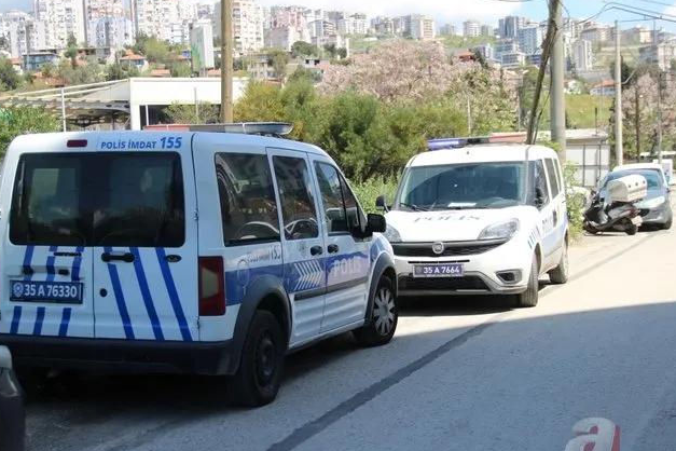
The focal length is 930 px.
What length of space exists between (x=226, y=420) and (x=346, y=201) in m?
2.75

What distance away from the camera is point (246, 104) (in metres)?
33.7

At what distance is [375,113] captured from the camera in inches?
1202

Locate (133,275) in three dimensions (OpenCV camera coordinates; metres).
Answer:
(-1.42, 0.35, 6.41)

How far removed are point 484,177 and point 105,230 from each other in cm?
715

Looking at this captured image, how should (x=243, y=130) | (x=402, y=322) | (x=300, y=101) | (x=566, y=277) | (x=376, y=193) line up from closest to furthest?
(x=243, y=130), (x=402, y=322), (x=566, y=277), (x=376, y=193), (x=300, y=101)

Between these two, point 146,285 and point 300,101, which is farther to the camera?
point 300,101

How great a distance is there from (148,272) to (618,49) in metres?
41.2

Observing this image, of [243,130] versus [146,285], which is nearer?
[146,285]

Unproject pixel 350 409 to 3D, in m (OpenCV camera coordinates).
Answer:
(0.10, 1.38, 6.92)

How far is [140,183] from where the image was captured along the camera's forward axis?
649 centimetres

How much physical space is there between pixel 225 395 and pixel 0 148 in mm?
37574

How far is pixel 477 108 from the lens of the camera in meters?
55.4

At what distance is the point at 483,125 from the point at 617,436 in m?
33.7

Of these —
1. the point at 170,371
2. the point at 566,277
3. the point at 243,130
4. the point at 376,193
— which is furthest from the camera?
the point at 376,193

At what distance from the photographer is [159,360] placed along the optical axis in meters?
6.34

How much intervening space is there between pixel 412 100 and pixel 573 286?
118ft

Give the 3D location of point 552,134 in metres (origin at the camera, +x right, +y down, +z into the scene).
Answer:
(5.57, -2.36, 24.14)

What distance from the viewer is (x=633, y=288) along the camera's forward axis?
526 inches

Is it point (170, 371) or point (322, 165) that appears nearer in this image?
point (170, 371)

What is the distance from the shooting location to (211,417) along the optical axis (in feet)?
22.2

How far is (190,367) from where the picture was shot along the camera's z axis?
634 centimetres

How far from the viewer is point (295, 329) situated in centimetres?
752
